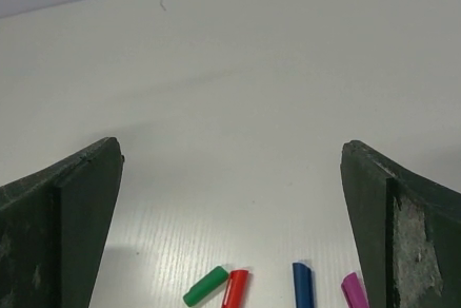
Input: Suppose the green cap located at [219, 274] was accidentally set down in the purple cap located at [352, 288]'s spot. To return it, should it go right or left in this view?
(1) right (2) left
Output: 2
Input: Would a left-to-right scan of this photo reach the purple cap located at [352, 288] before the green cap located at [219, 274]?
(1) yes (2) no
Output: 2
